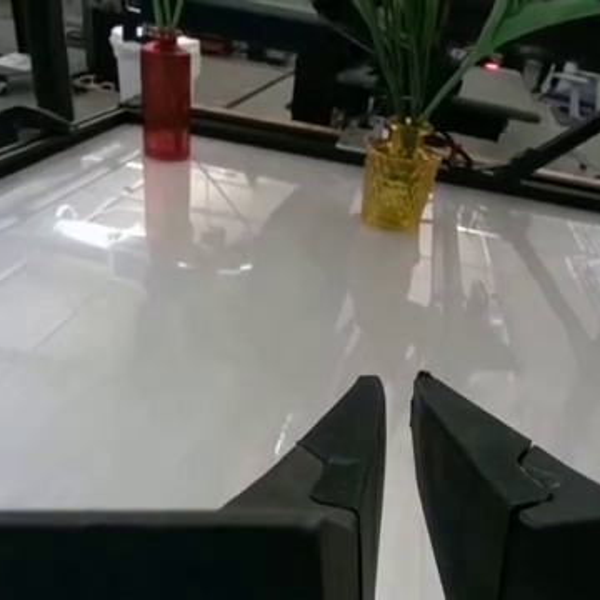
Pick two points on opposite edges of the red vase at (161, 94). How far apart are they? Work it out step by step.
Real size: about 5.2 cm
Opposite edges: (141, 95), (190, 93)
Size in pixels = sqrt((190 - 141)^2 + (95 - 93)^2) = 49 px
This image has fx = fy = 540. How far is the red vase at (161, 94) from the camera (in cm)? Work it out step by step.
Distance from the camera = focal length * real size / size in pixels = 540 * 5.2 / 49 = 57.3 cm
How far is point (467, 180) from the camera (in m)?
0.692
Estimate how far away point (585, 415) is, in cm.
33.7
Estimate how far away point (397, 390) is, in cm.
32.8
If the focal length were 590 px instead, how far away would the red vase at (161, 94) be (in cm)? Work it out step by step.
Distance from the camera = focal length * real size / size in pixels = 590 * 5.2 / 49 = 62.6 cm
